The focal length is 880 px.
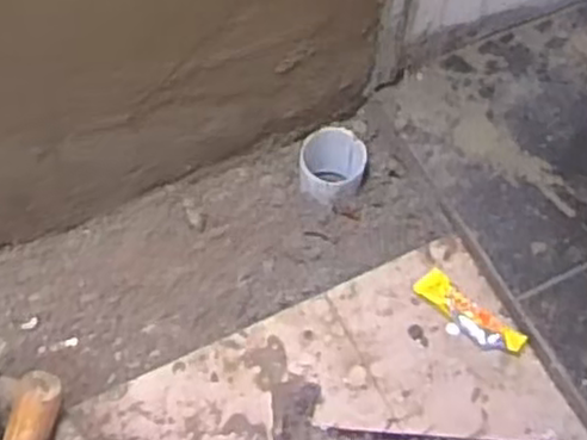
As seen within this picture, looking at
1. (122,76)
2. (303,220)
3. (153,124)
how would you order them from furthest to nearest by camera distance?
(303,220) → (153,124) → (122,76)

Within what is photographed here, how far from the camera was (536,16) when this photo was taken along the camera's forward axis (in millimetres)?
1074

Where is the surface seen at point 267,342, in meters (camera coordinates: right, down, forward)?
(-0.026, 0.124, 0.896)

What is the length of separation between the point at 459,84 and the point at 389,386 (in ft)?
1.219

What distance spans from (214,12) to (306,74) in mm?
185

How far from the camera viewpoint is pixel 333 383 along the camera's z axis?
88.3 centimetres

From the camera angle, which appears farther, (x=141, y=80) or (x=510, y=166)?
(x=510, y=166)

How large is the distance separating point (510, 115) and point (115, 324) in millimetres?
504

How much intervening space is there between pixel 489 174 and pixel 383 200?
0.421 feet

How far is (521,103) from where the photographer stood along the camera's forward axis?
1.022m

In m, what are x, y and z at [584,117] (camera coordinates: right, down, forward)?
(0.336, -0.119, 1.023)

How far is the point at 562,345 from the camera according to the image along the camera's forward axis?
0.891 meters

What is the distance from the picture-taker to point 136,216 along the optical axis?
3.327 feet

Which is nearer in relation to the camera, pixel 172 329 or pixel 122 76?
pixel 122 76

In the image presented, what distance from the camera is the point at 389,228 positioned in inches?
40.12

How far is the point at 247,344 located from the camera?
35.34 inches

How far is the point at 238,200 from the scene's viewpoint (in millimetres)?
1030

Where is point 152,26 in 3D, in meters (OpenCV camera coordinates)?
(-0.126, -0.172, 0.785)

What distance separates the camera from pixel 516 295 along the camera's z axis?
2.992 feet

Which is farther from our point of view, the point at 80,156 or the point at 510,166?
the point at 510,166

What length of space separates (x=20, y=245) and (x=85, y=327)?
0.117 m

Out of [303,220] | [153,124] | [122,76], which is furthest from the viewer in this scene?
[303,220]

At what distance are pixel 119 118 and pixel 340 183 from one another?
0.892ft
